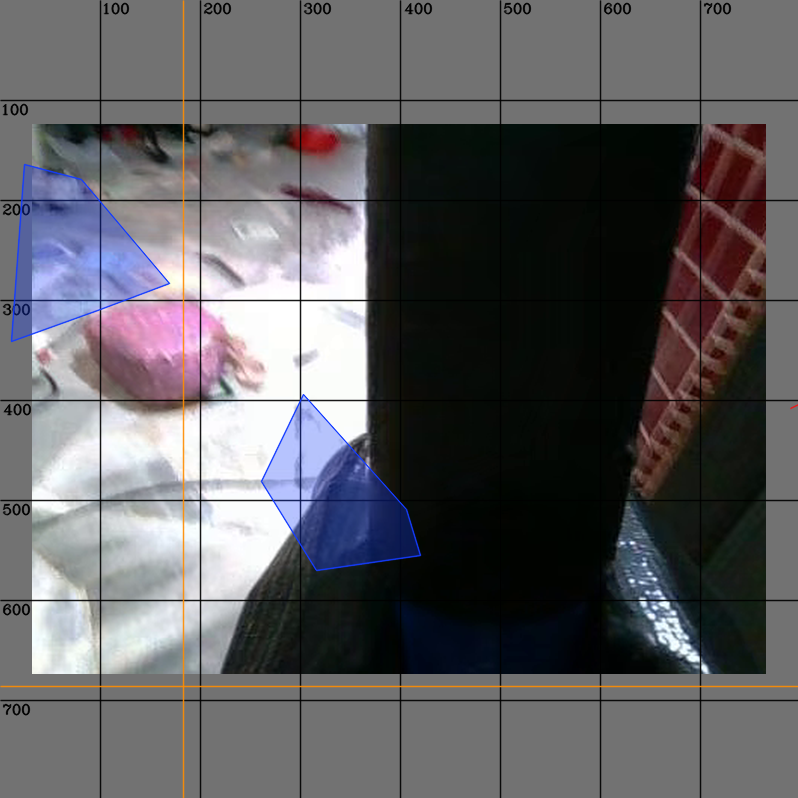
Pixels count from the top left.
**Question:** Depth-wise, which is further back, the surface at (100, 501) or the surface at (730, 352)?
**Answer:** surface at (100, 501)

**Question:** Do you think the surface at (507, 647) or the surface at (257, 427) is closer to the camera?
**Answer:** surface at (507, 647)

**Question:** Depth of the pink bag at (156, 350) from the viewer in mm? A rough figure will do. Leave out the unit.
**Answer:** 1226

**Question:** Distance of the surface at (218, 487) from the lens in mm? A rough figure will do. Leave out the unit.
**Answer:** 1142

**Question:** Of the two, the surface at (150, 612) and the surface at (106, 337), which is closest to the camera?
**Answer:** surface at (150, 612)

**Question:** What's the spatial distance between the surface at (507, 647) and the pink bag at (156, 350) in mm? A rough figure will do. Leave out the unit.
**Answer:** 1270

